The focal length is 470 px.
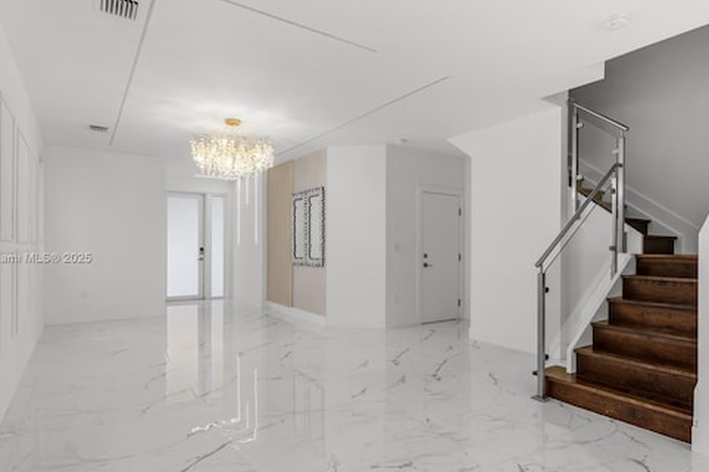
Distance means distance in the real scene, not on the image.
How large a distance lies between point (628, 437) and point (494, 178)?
3.29m

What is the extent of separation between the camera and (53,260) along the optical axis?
6867 mm

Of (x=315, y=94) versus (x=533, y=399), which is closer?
(x=533, y=399)

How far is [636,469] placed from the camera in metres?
2.28

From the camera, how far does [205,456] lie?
99.1 inches

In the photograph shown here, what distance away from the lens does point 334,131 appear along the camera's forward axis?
586 cm

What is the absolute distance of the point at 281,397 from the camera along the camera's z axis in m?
3.50

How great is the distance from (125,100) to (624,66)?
5.49 metres

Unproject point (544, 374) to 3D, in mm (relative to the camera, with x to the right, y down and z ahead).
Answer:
(1436, 1043, 3430)

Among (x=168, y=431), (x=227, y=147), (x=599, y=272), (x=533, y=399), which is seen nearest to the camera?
(x=168, y=431)

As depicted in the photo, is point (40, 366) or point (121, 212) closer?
point (40, 366)

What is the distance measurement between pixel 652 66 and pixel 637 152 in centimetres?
96

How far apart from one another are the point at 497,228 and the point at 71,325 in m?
5.98

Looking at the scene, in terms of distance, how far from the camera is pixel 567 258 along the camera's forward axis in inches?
186

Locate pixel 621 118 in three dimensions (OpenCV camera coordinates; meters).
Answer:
(3.21, -1.40, 5.58)

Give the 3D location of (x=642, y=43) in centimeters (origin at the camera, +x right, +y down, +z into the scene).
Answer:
(199, -132, 323)

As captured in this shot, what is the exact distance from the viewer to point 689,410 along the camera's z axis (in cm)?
269

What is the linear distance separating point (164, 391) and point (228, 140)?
313cm

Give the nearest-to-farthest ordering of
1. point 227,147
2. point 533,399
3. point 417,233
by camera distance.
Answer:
point 533,399 < point 227,147 < point 417,233

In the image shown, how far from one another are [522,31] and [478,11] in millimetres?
440

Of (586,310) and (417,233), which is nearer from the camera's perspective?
(586,310)

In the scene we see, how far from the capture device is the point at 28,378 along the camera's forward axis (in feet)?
13.3

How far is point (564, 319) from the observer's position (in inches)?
184
